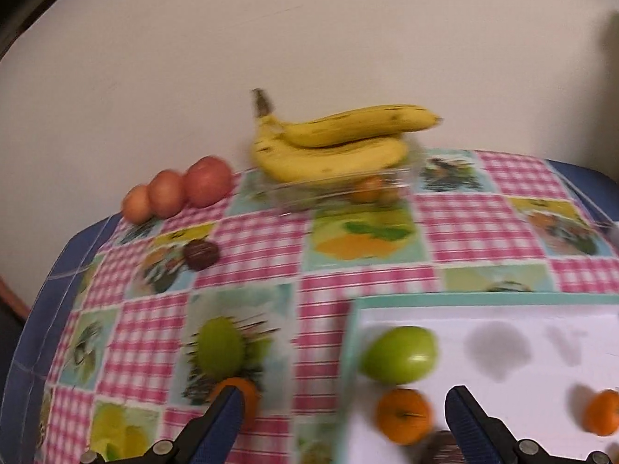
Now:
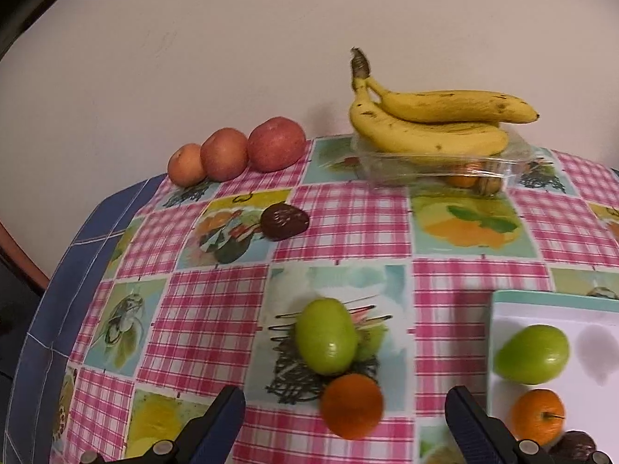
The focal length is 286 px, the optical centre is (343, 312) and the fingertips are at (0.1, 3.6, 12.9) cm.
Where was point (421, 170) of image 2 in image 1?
[320, 192]
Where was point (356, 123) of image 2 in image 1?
[256, 159]
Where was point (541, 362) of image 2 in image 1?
[400, 363]
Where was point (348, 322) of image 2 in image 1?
[234, 337]
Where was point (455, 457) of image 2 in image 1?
[328, 452]
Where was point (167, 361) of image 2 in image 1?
[118, 375]
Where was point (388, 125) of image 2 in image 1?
[279, 158]
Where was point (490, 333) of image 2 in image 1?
[354, 339]
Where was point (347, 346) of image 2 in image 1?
[232, 357]
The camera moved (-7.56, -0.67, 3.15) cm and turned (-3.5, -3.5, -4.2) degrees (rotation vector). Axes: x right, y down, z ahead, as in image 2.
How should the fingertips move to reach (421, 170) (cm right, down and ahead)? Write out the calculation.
In image 1: (320, 192)
Lens distortion: too large to triangulate
Depth ≈ 23.3 cm
Right of the camera ≈ 7.3 cm
Down from the camera ≈ -13.1 cm
From the fingertips = (right, down, depth) - fingertips = (7.3, -13.1, 23.3) - (0.1, 3.6, 12.9) = (7.2, -16.7, 10.4) cm
Between the fingers? no
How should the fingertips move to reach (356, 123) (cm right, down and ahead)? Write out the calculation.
In image 1: (256, 159)
Lens distortion: too large to triangulate
Depth ≈ 22.2 cm
Right of the camera ≈ 1.2 cm
Down from the camera ≈ -17.5 cm
From the fingertips = (right, down, depth) - fingertips = (1.2, -17.5, 22.2) - (0.1, 3.6, 12.9) = (1.1, -21.1, 9.3) cm
Between the fingers? no
